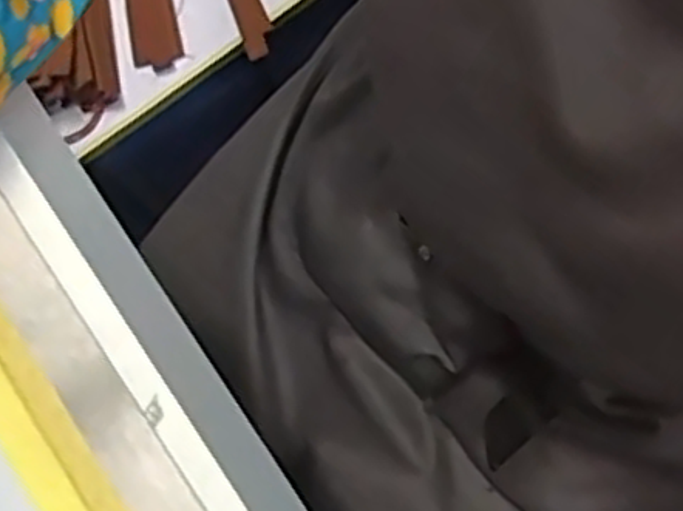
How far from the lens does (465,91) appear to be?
1.060 ft

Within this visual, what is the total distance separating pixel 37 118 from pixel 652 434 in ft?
1.061

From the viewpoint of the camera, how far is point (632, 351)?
0.357m

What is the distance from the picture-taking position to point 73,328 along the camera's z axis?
35.4 centimetres

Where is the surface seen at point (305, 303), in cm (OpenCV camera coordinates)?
(-2.2, 2.9, 61.8)

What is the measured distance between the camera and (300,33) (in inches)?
32.11

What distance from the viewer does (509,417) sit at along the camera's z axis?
0.508 meters

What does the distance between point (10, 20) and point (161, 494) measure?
172 millimetres

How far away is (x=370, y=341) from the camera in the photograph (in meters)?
0.624

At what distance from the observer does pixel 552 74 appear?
0.286 meters

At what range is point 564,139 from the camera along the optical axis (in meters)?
0.302

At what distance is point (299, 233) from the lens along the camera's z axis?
23.48 inches

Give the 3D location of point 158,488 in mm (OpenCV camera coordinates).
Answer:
(-59, 75, 337)

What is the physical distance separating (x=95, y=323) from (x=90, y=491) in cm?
5.5

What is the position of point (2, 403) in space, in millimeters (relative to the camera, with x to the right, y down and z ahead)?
(-114, 49, 351)

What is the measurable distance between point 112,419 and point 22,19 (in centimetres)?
14.5

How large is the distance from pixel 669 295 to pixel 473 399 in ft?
0.918

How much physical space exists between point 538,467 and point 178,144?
0.415 m
